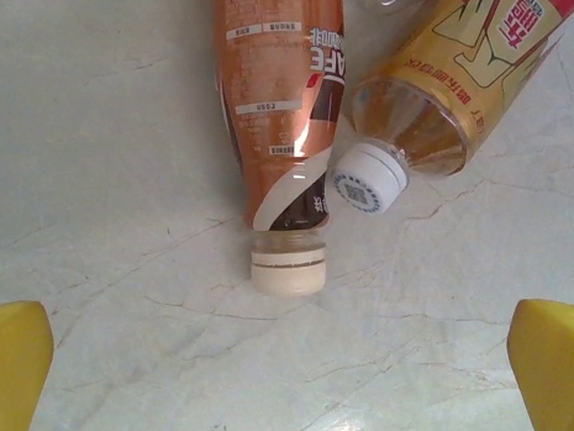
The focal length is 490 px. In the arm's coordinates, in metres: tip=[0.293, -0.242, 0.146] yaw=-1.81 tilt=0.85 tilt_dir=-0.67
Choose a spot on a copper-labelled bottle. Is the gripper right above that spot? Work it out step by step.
Copper-labelled bottle: at (277, 69)
Going straight down, the gripper lands at: (149, 310)
Gap right in the picture ≈ 0.032 m
Gap up in the picture ≈ 0.091 m
Picture right, in the arm's axes = (cos(yaw), sin(yaw)) = (cos(-1.81), sin(-1.81)) = (-0.237, -0.972)
Picture up, in the arm's axes = (-sin(yaw), cos(yaw)) = (0.972, -0.237)
Move = gap right × picture right + gap up × picture up = 0.032 × (-0.237, -0.972) + 0.091 × (0.972, -0.237) = (0.081, -0.053) m
Goal = tip + move = (0.293, -0.242) + (0.081, -0.053) = (0.374, -0.295) m
Length of the move = √(0.081² + (-0.053)²) = 0.097 m
Lined up (within 0.02 m)? 0.097 ≥ 0.02, so no
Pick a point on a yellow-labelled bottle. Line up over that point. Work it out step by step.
Yellow-labelled bottle: at (468, 57)
Going straight down, the gripper lands at: (149, 310)
Gap right in the picture ≈ 0.121 m
Gap up in the picture ≈ 0.108 m
Picture right, in the arm's axes = (cos(yaw), sin(yaw)) = (cos(-1.81), sin(-1.81)) = (-0.237, -0.972)
Picture up, in the arm's axes = (-sin(yaw), cos(yaw)) = (0.972, -0.237)
Move = gap right × picture right + gap up × picture up = 0.121 × (-0.237, -0.972) + 0.108 × (0.972, -0.237) = (0.076, -0.143) m
Goal = tip + move = (0.293, -0.242) + (0.076, -0.143) = (0.369, -0.385) m
Length of the move = √(0.076² + (-0.143)²) = 0.162 m
Lined up before moving (within 0.02 m)? 0.162 ≥ 0.02, so no
